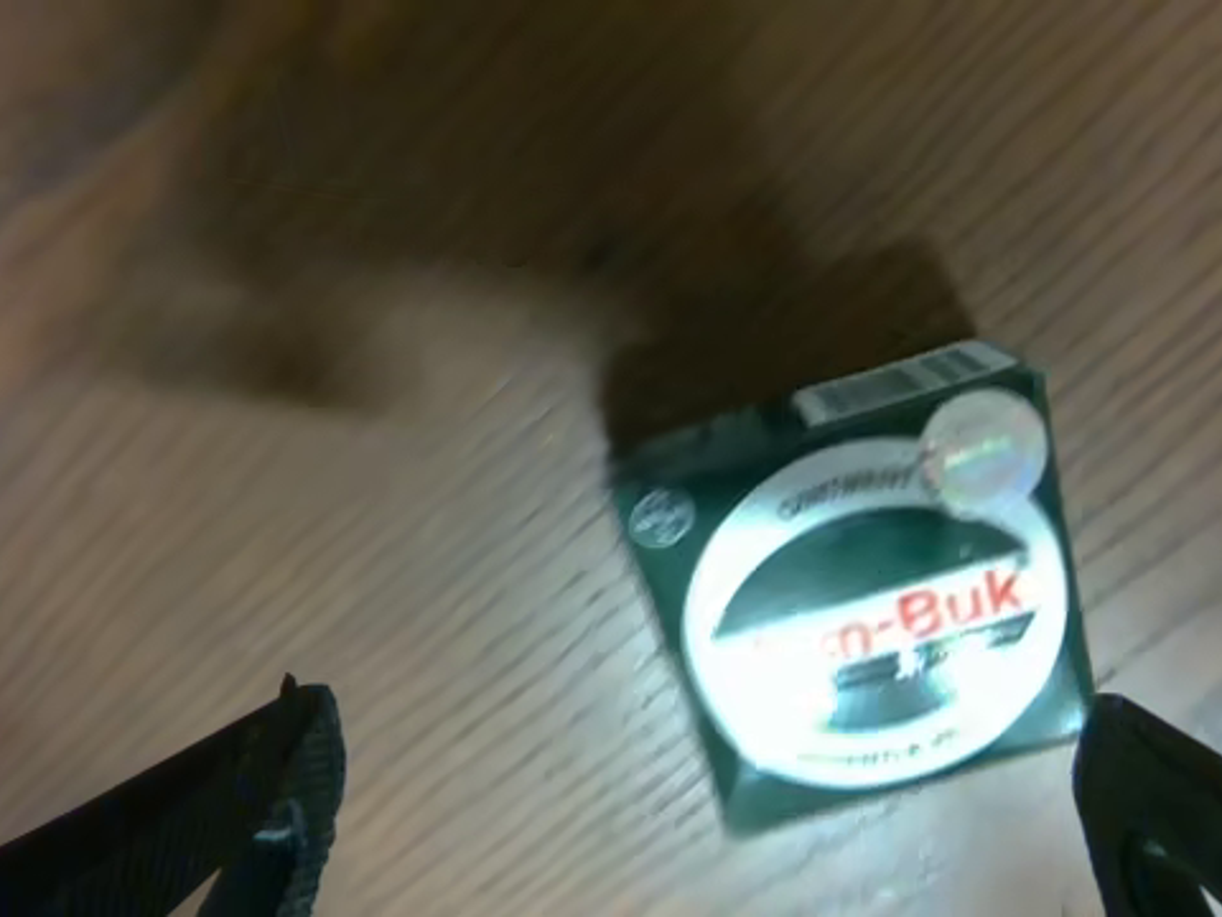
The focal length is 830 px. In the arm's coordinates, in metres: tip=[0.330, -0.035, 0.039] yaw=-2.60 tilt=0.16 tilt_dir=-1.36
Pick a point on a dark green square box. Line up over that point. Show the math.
Dark green square box: at (856, 592)
Where the gripper would land: (698, 652)
Error right in the image ~ 0.022 m
Error up in the image ~ 0.010 m
Image right, in the arm's axes = (cos(yaw), sin(yaw)) = (cos(-2.60), sin(-2.60)) = (-0.857, -0.516)
Image up, in the arm's axes = (-sin(yaw), cos(yaw)) = (0.516, -0.857)
Move = error right * image right + error up * image up = 0.022 * (-0.857, -0.516) + 0.010 * (0.516, -0.857) = (-0.014, -0.020) m
New position = tip + move = (0.330, -0.035) + (-0.014, -0.020) = (0.316, -0.055) m
Length of the move = sqrt((-0.014)**2 + (-0.020)**2) = 0.024 m
Lined up before the move (within 0.02 m)? 0.024 >= 0.02, so no
